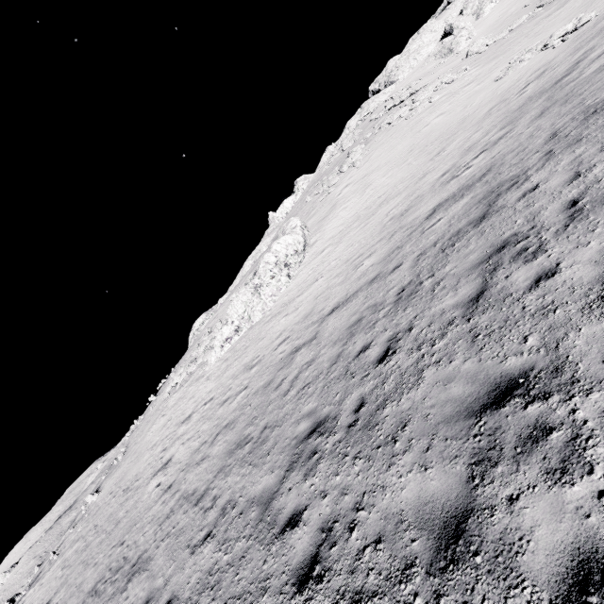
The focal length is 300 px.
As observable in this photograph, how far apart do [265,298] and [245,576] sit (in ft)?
55.3

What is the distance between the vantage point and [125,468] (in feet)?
66.4

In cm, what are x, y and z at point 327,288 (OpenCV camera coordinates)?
(128, -70, 1549)

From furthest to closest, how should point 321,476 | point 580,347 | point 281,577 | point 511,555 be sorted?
point 321,476 → point 281,577 → point 580,347 → point 511,555

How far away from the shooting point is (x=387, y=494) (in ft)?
13.3

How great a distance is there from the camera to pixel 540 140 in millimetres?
10117

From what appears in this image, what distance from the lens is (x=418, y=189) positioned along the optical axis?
16.5 m

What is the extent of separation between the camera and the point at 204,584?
19.1 ft

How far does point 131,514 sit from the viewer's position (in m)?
13.3

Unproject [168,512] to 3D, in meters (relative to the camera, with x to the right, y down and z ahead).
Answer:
(-4.52, 7.14, 10.23)

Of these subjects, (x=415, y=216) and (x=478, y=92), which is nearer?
(x=415, y=216)

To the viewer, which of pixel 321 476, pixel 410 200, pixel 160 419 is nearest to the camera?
pixel 321 476

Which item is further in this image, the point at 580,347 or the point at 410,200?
the point at 410,200

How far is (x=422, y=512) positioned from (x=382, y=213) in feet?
55.2

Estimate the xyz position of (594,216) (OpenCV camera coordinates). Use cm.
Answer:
(504, -147, 521)

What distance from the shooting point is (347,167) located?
3203 cm

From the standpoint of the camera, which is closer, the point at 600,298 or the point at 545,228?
the point at 600,298

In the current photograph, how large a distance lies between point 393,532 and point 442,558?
695 mm

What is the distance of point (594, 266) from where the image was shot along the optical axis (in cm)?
434

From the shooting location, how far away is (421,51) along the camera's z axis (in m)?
67.0

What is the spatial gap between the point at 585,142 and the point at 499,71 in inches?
867

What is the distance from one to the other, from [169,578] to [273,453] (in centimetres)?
361

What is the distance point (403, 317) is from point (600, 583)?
572 cm
